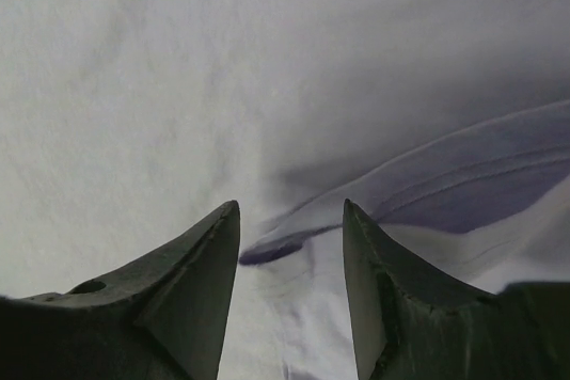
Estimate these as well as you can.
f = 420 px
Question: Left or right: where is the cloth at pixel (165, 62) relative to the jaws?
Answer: left

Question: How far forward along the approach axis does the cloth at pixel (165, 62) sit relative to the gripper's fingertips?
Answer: 0.050m

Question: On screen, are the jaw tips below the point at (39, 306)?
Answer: no

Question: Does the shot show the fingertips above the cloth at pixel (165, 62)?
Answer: no

